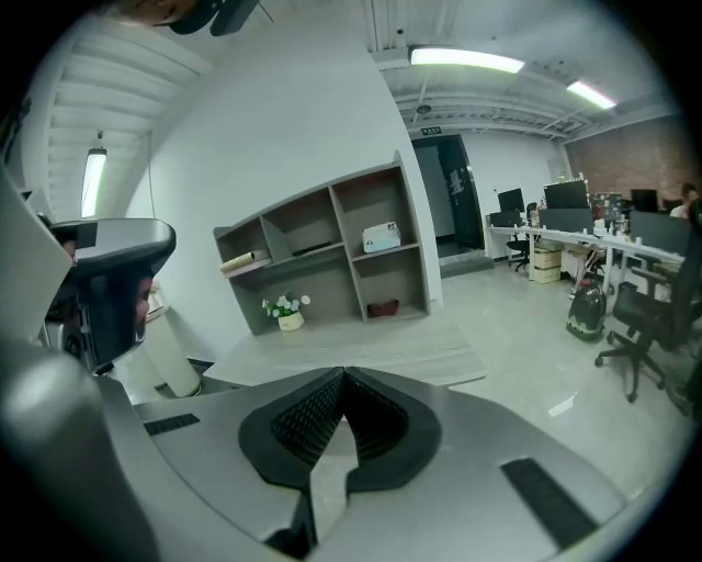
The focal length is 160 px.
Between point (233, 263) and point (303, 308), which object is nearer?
point (233, 263)

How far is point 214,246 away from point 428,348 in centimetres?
114.1

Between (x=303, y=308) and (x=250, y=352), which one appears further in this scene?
(x=303, y=308)

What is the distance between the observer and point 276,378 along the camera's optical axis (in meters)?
0.444

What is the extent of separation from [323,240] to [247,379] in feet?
1.982

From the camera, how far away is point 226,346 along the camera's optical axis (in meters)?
1.038

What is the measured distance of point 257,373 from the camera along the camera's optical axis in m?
0.479

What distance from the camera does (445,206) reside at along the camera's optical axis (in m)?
3.057

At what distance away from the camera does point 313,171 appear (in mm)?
598

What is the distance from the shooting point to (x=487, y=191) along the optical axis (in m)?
2.217

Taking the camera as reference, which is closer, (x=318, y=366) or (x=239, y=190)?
(x=318, y=366)

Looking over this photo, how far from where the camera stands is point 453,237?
3.227 m

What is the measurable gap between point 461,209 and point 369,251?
342.4 cm

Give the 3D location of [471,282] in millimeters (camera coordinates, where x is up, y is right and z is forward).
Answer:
(10, 1924, 2268)

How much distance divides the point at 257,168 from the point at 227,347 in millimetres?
1217

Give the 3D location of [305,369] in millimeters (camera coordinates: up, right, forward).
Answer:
(-265, -137, 463)

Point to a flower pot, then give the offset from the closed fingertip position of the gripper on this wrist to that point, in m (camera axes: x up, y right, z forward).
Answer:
[289, 313], offset (-0.087, -0.276, 0.625)

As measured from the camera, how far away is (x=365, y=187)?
1.923 feet
